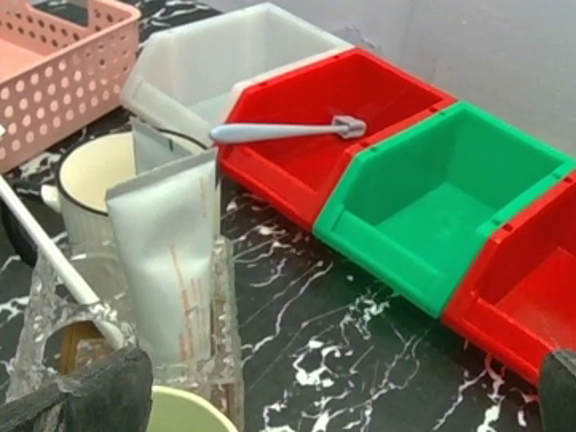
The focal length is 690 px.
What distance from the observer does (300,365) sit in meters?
0.456

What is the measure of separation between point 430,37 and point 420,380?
0.420 m

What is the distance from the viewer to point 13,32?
2.485 feet

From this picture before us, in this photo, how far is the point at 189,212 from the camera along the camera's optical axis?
0.289 meters

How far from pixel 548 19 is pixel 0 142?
494 millimetres

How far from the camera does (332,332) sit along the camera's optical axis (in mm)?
480

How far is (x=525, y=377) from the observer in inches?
16.73

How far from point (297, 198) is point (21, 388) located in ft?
0.898

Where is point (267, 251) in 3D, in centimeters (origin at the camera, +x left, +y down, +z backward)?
(1.5, 2.8, -54.5)

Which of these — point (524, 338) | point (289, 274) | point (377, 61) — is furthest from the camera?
point (377, 61)

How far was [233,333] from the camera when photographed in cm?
33.8

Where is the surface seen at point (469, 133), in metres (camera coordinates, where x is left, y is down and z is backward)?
(-0.156, -0.071, -0.586)

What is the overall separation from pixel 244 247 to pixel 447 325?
6.77 inches

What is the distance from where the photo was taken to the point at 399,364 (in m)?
0.459

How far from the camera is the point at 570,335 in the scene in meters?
0.484

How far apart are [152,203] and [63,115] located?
1.273ft

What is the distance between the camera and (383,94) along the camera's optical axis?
644 millimetres

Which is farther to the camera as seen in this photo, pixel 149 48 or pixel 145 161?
pixel 149 48

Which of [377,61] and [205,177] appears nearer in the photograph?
[205,177]

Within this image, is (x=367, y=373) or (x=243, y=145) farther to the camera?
(x=243, y=145)

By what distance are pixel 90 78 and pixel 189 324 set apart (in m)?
0.386

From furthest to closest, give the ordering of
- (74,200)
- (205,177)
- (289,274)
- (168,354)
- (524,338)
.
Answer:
(289,274), (524,338), (74,200), (168,354), (205,177)

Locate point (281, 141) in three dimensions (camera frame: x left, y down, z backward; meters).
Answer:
(0.003, -0.065, -0.623)
